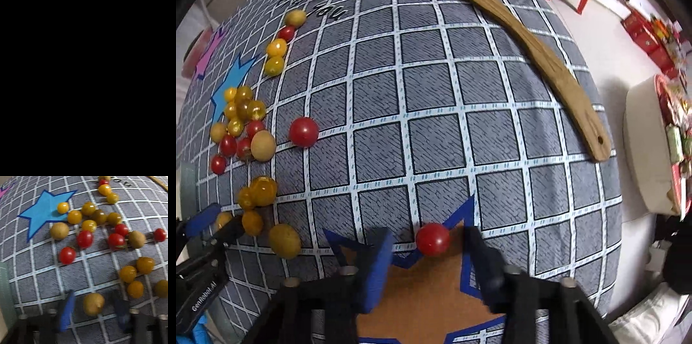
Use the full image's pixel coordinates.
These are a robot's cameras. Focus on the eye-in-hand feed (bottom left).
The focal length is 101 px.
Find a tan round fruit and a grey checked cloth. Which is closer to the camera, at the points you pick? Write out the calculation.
Tan round fruit: at (93, 304), depth ~ 10.0 cm
Grey checked cloth: at (42, 278), depth ~ 12.9 cm
Compare the depths: 10.0 < 12.9
Closer: tan round fruit
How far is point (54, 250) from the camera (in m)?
0.135
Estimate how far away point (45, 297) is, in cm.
12.3
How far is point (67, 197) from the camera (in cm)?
15.4
